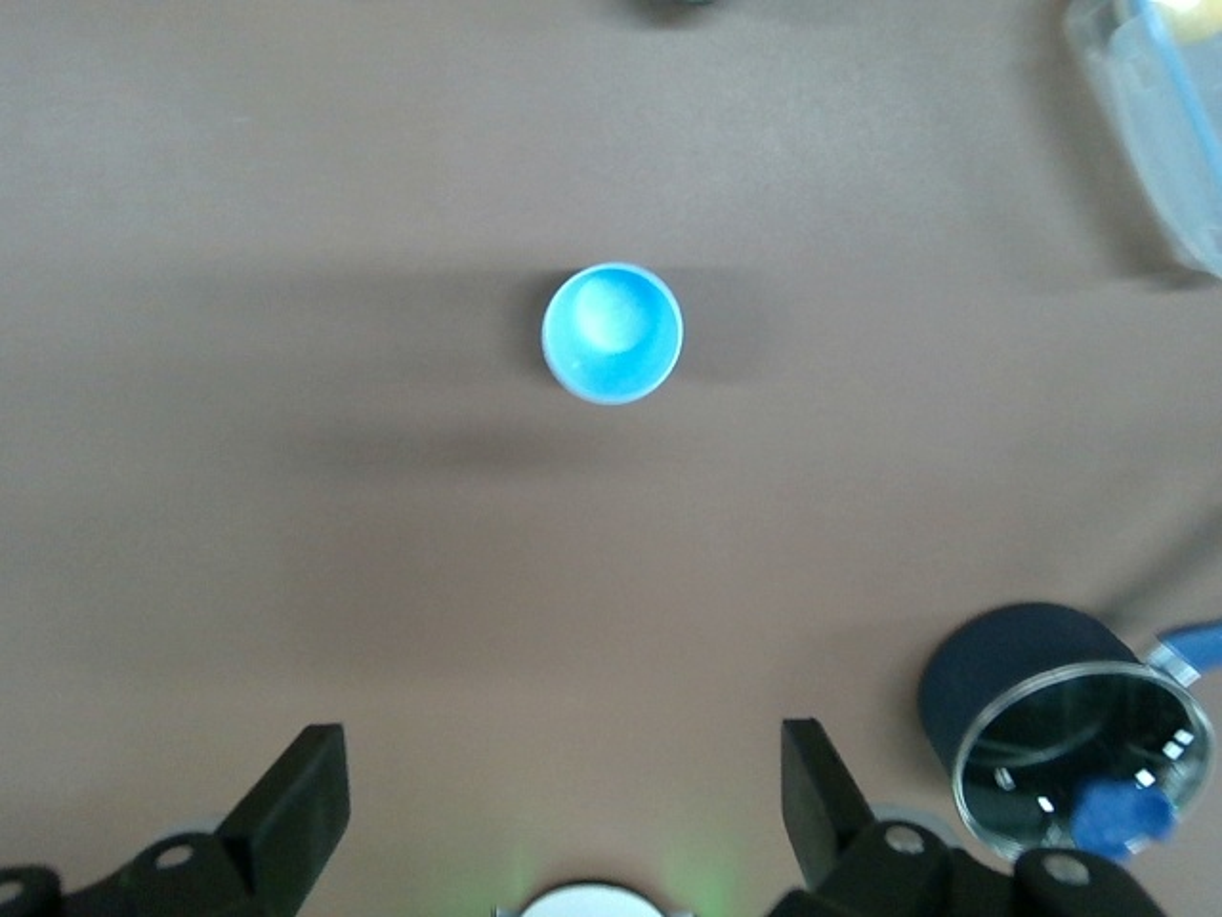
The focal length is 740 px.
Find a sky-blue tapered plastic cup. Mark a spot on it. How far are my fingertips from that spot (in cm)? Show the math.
Where the fingertips would meet: pixel (567, 730), depth ≈ 16.4 cm
Sky-blue tapered plastic cup: pixel (613, 323), depth ≈ 46.8 cm
Forward = object depth − fingertip depth = 46.8 − 16.4 = 30.4 cm
Right of the fingertips ≈ 1.0 cm
Down from the fingertips ≈ -14.7 cm
Straight-line distance = √(forward² + right² + down²) = √(30.4² + 1.0² + (-14.7)²) = 33.8 cm
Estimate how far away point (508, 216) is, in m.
0.461
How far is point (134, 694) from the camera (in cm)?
59.5
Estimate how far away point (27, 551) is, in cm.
54.9
